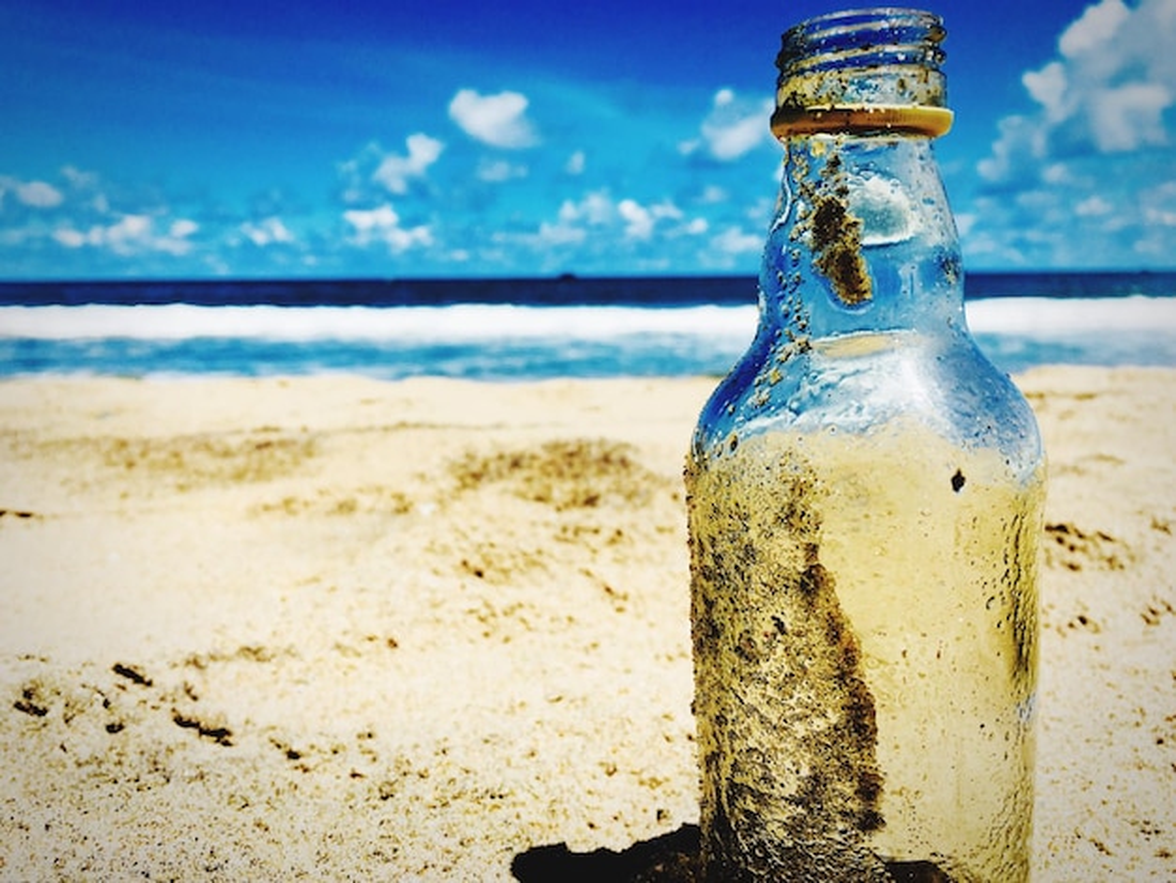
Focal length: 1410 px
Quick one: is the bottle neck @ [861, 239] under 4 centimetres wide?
Yes

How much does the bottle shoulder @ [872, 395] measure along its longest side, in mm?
40 millimetres

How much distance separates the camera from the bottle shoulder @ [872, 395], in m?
0.179 metres

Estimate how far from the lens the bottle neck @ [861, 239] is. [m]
0.180 metres

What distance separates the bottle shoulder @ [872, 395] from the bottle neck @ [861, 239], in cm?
2.0 centimetres

